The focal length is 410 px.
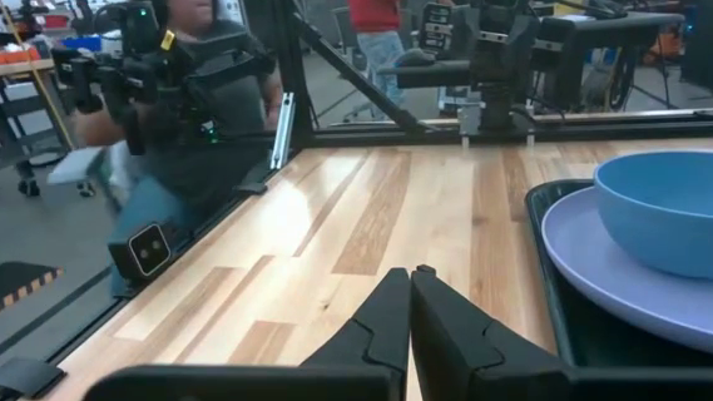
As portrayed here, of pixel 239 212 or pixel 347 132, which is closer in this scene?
pixel 239 212

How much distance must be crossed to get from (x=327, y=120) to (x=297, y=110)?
10.5 cm

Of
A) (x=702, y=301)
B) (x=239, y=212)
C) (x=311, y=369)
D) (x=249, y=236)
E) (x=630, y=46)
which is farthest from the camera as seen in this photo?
(x=630, y=46)

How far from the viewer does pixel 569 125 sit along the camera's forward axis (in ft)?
2.301

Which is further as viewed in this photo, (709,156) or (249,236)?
(249,236)

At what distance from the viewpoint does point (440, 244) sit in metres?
0.424

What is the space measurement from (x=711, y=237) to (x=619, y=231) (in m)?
0.059

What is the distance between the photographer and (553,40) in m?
0.506

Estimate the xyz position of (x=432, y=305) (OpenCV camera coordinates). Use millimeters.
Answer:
(15, 21, 81)

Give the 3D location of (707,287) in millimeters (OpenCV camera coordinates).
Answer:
(267, 66, 296)

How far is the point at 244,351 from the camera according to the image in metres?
0.314

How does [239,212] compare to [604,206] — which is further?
[239,212]

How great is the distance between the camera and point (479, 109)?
693 mm

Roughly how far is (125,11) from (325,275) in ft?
1.689

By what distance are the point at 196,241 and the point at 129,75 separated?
31.1cm

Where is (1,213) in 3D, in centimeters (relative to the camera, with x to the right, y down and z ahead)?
(-255.4, 9.7, 298.1)

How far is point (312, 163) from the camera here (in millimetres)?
716

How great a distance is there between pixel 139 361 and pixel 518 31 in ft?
1.732

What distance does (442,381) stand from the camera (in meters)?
0.071

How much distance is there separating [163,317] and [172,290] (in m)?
0.042

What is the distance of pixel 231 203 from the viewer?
1.913 ft

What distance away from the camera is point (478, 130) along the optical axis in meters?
0.705

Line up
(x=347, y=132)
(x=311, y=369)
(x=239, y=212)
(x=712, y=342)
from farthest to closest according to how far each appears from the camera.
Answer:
1. (x=347, y=132)
2. (x=239, y=212)
3. (x=712, y=342)
4. (x=311, y=369)
